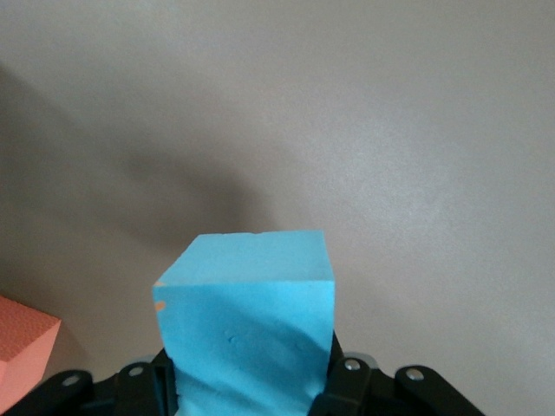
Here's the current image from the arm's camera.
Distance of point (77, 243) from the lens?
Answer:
Approx. 26.8 cm
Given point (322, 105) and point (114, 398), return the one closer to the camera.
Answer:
Point (114, 398)
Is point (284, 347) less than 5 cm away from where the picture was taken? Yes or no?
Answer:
No
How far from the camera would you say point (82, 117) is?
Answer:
Approx. 25.1 cm
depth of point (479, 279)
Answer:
Approx. 27.3 cm
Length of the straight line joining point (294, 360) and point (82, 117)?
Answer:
Approx. 23.7 cm
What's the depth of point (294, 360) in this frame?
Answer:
Approx. 11.8 cm
